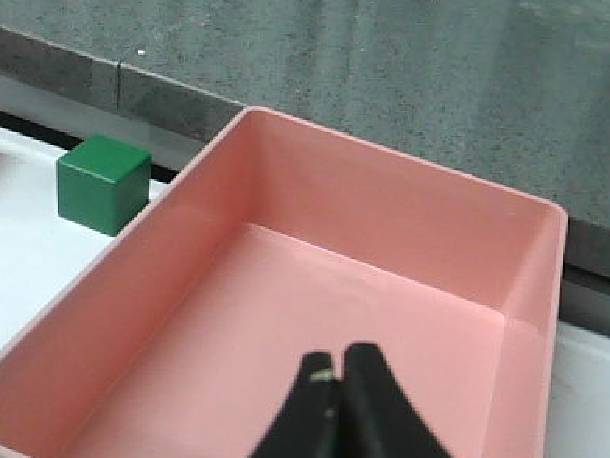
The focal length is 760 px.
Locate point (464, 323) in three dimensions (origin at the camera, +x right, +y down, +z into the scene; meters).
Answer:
(0.116, 0.068, 0.557)

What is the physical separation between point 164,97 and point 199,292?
6.25 inches

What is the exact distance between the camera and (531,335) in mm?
462

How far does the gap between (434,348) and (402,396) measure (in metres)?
0.447

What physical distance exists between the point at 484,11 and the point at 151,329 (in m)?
0.564

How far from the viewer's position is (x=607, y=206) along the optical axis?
21.58 inches

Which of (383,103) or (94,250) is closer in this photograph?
(94,250)

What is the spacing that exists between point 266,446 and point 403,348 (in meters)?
0.448

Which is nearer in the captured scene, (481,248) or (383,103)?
(481,248)

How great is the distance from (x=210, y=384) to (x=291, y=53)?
12.43 inches

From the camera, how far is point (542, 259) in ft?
1.683

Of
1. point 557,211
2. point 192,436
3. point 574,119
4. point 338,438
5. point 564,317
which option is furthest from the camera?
point 574,119

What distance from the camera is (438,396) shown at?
0.496 m

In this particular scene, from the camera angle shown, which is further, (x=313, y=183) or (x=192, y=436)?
(x=313, y=183)

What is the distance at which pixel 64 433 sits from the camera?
16.25 inches

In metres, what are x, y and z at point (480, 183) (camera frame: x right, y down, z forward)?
(0.120, -0.032, 0.522)

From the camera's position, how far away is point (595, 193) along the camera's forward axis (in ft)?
1.837

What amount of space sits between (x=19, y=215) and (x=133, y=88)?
0.126 metres

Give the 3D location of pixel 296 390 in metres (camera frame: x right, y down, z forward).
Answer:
(-0.001, 0.021, 0.099)

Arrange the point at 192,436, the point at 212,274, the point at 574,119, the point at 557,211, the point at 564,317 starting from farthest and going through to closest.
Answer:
the point at 574,119
the point at 564,317
the point at 212,274
the point at 557,211
the point at 192,436

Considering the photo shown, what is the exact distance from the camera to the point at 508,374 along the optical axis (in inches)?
19.02

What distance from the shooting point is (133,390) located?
454 mm

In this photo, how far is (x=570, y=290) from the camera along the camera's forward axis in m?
0.568
